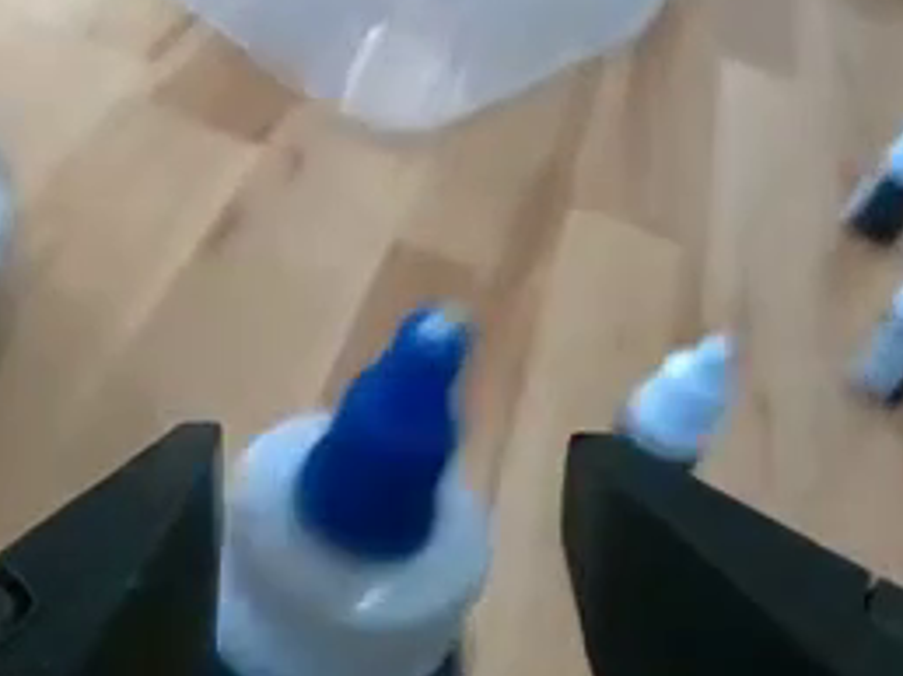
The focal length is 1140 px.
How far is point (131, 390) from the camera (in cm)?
25.3
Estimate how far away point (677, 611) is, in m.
0.083
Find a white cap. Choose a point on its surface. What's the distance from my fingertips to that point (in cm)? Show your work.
Where the fingertips would meet: pixel (418, 490), depth: about 11.0 cm
White cap: pixel (673, 408), depth: about 23.5 cm
Forward = object depth - fingertip depth = 23.5 - 11.0 = 12.5 cm
Right of the fingertips: about 6.5 cm
Down from the fingertips: about 0.5 cm
Total distance = sqrt(forward^2 + right^2 + down^2) = sqrt(12.5^2 + 6.5^2 + 0.5^2) = 14.1 cm
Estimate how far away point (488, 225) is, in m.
0.332
